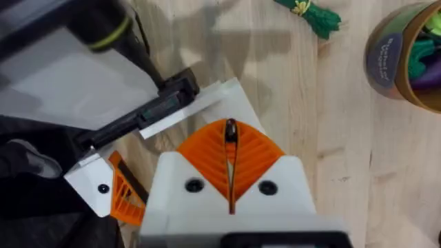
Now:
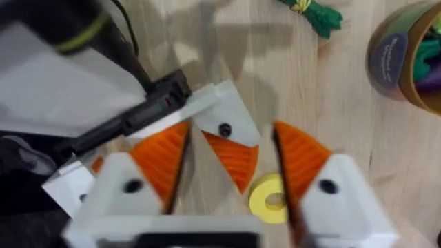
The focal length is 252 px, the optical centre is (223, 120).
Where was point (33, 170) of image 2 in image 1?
[39, 173]
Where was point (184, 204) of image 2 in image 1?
hidden
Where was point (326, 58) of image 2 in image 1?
[325, 59]
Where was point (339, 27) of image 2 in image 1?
[337, 29]
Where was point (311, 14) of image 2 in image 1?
[310, 16]
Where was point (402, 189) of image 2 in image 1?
[403, 187]
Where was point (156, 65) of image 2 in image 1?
[163, 65]
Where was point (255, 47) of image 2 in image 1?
[257, 48]
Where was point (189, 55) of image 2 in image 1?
[194, 56]
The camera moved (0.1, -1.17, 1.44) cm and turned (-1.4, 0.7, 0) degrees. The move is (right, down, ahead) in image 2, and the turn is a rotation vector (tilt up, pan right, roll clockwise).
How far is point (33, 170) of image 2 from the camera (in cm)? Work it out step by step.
In image 1: (39, 173)
Lens distortion: small
Without the rotation = (39, 173) rotated by (1.4, -0.7, 0) degrees = (35, 167)
Parallax in y = 167 - 170 = -3 px, too small to triangulate
Depth: about 120.7 cm
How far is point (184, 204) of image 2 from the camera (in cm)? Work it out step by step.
In image 1: hidden, so can't triangulate
Depth: about 42.6 cm
